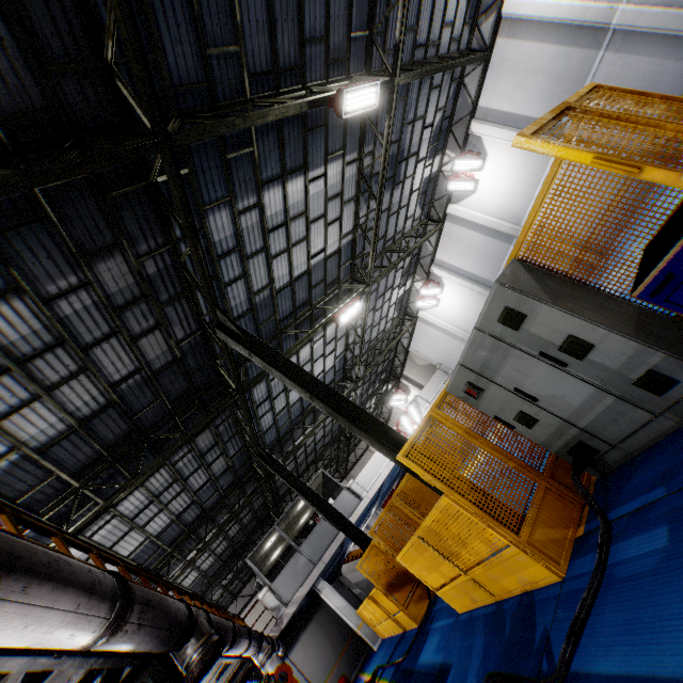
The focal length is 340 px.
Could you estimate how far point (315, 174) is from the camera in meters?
10.9

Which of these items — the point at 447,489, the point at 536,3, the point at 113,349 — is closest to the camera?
the point at 447,489

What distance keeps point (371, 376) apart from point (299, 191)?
18300mm

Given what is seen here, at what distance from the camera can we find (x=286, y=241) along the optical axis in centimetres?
1132

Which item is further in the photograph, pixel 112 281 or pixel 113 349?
pixel 113 349

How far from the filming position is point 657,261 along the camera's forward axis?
88.1 inches

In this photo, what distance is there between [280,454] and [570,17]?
2275 cm

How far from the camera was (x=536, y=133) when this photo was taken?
6.35 ft

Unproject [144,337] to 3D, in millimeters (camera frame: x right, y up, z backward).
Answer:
(-5027, 95, -8719)

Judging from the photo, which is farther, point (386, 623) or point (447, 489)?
point (386, 623)

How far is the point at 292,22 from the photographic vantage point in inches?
310

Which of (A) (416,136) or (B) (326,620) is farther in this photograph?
(B) (326,620)

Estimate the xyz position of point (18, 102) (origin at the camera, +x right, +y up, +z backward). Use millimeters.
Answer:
(-4789, 3539, -5066)

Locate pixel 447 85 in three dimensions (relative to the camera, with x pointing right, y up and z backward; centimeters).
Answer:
(464, 1116, -1491)

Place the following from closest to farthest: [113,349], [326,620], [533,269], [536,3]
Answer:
[533,269]
[113,349]
[536,3]
[326,620]

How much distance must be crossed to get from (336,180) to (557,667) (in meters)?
12.5

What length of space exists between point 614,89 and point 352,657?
2409cm

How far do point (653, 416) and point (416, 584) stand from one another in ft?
31.6

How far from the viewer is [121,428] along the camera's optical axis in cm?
951

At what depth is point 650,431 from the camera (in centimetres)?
364

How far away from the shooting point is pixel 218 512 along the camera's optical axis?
15.9 meters

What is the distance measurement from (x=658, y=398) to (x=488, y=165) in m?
16.7

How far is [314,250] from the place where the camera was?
1280cm
